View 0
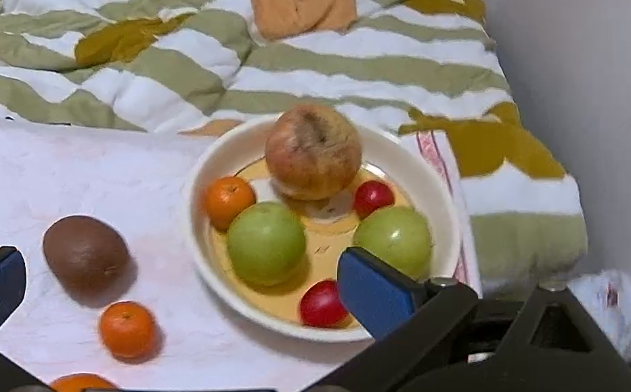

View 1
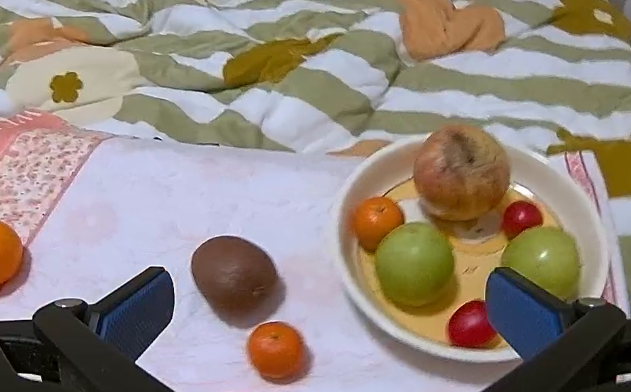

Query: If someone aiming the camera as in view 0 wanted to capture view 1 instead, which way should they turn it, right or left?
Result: Left.
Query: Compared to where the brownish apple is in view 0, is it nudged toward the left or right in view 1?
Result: Right.
